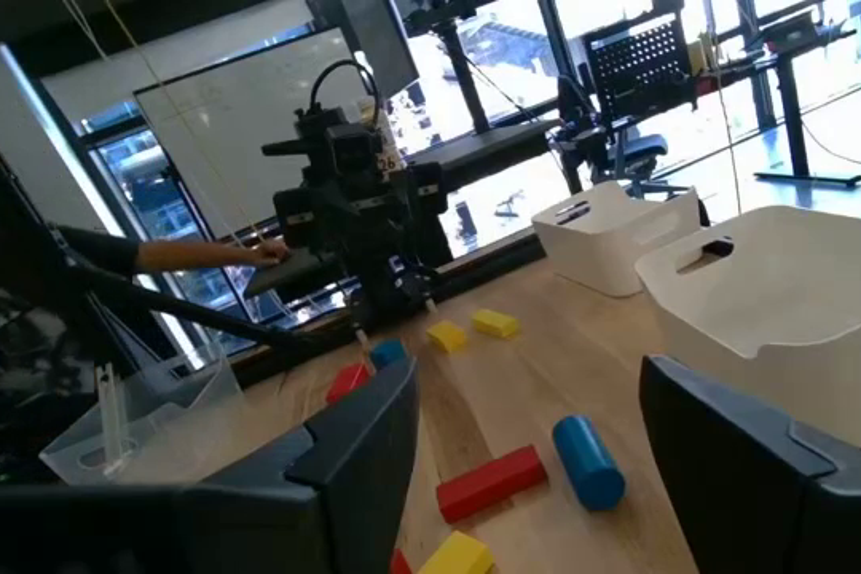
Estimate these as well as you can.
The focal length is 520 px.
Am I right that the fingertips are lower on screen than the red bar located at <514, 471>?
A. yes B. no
B. no
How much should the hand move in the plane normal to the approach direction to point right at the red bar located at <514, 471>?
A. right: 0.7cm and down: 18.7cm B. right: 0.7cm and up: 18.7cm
A. right: 0.7cm and down: 18.7cm
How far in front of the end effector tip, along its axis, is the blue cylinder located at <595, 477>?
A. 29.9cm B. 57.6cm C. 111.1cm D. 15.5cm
D. 15.5cm
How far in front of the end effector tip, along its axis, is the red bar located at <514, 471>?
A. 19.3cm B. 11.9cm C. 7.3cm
A. 19.3cm
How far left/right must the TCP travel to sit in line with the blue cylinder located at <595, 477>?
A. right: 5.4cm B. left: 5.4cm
A. right: 5.4cm
